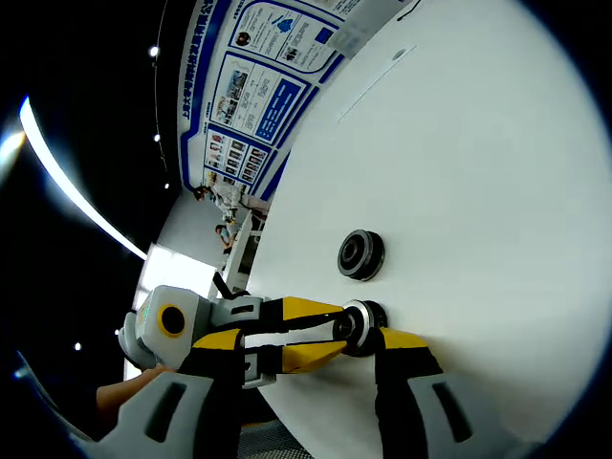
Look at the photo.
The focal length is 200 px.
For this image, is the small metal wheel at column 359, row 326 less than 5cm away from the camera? no
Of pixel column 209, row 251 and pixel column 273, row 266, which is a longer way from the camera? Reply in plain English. Comparing pixel column 273, row 266 and pixel column 209, row 251, the more distant object is pixel column 209, row 251.
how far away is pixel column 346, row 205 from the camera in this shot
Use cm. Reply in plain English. Looking through the camera, pixel column 346, row 205 is about 24.6cm away.
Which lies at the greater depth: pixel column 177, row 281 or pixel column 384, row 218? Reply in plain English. Looking at pixel column 177, row 281 and pixel column 384, row 218, the one further back is pixel column 177, row 281.
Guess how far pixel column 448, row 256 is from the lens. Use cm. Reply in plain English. The camera is separated from pixel column 448, row 256 by 10.2cm.
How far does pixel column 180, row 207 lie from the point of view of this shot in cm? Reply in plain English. In camera coordinates, pixel column 180, row 207 has a depth of 382.2cm.
